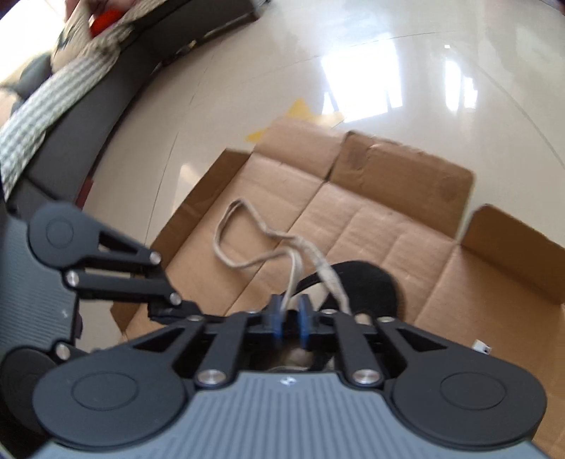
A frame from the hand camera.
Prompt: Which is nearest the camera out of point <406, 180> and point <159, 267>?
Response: point <159, 267>

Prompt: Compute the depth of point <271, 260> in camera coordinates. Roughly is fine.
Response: 265 millimeters

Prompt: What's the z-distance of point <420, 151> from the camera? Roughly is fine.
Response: 215 millimeters

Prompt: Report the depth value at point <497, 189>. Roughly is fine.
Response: 206 millimeters

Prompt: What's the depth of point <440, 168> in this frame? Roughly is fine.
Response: 203 millimeters

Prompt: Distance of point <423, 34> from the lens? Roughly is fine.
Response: 376 millimeters

